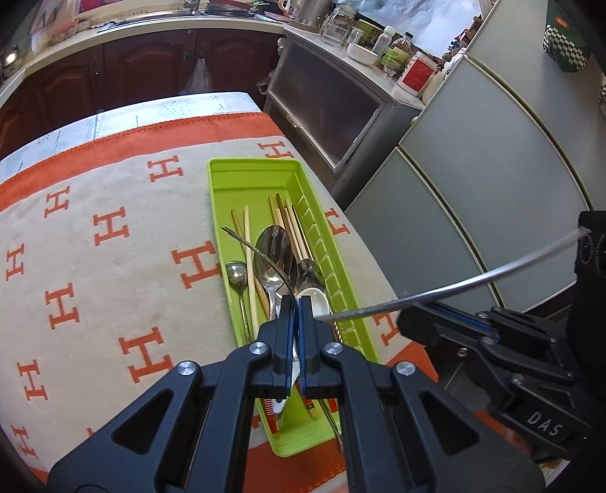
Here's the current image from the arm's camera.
**Question:** farther from camera: the large metal spoon at x=273, y=246 or the green tray at x=227, y=178?
(a) the green tray
(b) the large metal spoon
**Answer:** a

**Question:** What depth does the camera see the table at x=113, y=242 at?
(a) 13.0 in
(b) 7.8 in
(c) 21.5 in
(d) 4.7 in
**Answer:** b

**Question:** From the camera, how far is point x=195, y=344?
(a) 12.2 in
(b) 7.3 in
(c) 20.4 in
(d) 34.2 in
**Answer:** b

**Question:** The small spoon at x=237, y=274 is how far from the camera?
(a) 17.1 in
(b) 8.9 in
(c) 32.6 in
(d) 4.7 in
**Answer:** b

**Question:** Find the depth of point x=157, y=246.
(a) 8.6 in
(b) 16.5 in
**Answer:** a

**Question:** How far from the camera would you say point x=429, y=219 is?
(a) 21.1 in
(b) 14.7 in
**Answer:** a

**Question:** Nearer to camera: point x=264, y=365, or point x=228, y=194?
(a) point x=264, y=365
(b) point x=228, y=194
**Answer:** a

